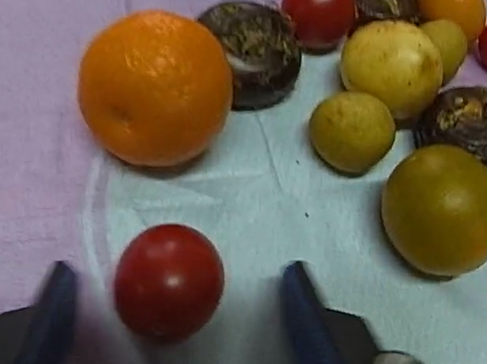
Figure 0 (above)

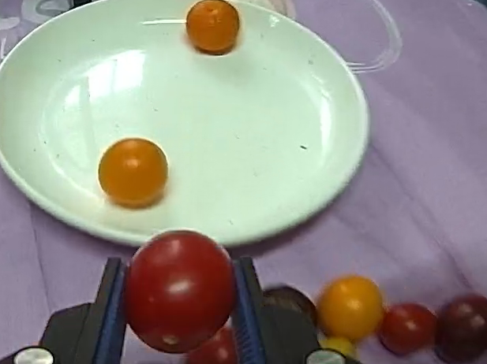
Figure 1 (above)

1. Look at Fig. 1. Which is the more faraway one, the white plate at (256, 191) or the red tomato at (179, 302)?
The white plate.
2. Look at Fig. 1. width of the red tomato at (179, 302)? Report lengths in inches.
1.0in.
